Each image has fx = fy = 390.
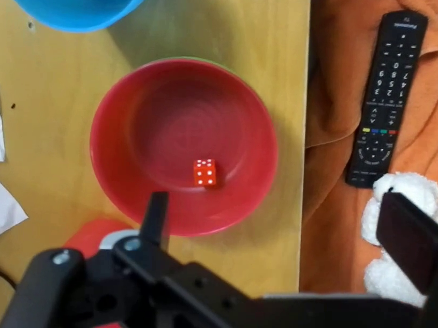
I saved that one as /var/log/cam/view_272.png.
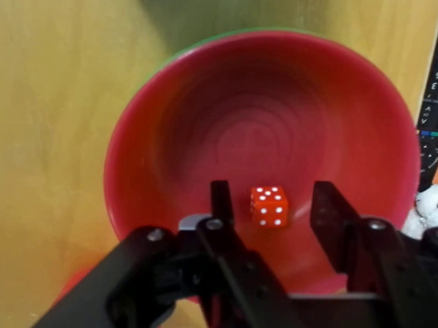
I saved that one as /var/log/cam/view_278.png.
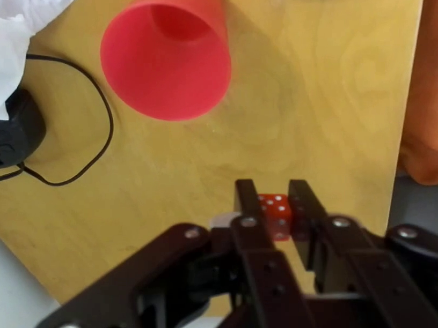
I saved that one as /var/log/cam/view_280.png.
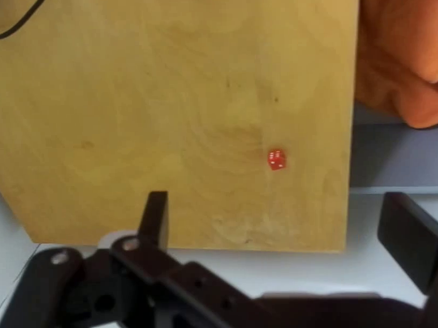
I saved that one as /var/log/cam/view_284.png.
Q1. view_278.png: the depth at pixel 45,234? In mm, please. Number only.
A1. 214

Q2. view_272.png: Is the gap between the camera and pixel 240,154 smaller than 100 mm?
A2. no

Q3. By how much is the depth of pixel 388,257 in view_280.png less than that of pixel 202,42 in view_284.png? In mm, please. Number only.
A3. 269

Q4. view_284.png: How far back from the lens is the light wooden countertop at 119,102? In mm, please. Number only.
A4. 431

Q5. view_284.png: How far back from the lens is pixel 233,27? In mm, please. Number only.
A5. 360

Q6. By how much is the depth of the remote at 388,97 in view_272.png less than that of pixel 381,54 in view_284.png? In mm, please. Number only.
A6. 89

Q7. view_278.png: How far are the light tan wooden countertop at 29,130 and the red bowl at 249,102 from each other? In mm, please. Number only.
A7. 108

